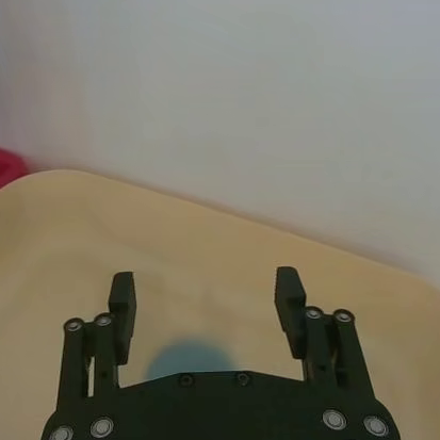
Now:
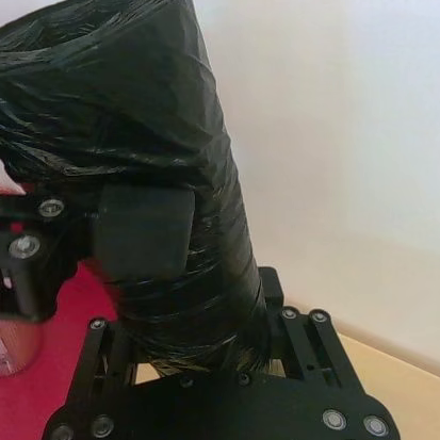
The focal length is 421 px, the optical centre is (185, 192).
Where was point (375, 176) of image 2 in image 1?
[147, 52]
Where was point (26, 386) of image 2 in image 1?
out of view
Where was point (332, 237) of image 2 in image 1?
[132, 109]
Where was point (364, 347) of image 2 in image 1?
[168, 199]
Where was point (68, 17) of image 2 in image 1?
out of view
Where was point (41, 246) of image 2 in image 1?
on the gripper
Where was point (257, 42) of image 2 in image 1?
out of view
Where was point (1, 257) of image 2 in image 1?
on the gripper
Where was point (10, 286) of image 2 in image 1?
on the gripper
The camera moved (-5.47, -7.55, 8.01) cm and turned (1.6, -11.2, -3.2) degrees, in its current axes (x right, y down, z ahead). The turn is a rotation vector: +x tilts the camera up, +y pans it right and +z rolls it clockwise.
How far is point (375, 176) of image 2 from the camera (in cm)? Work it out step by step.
Match in image 1: (147, 52)
Lens distortion: small
Without the rotation = (147, 52) rotated by (-1.6, 11.2, 3.2) degrees = (237, 65)
Disparity in x = 237 - 375 = -138 px
Pixels from centre = 237 - 185 = 52 px
Depth = (focal length · move right - pixels from centre · move ahead) / disparity = (421 · (-5.47) - 52 · 8.01) / (-138) = (-2302.87 - 416.52) / (-138) = -2719.39 / (-138) = 19.7 cm
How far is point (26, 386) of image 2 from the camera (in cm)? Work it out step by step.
Match in image 1: out of view, so can't triangulate
Estimated depth ≈ 29.2 cm
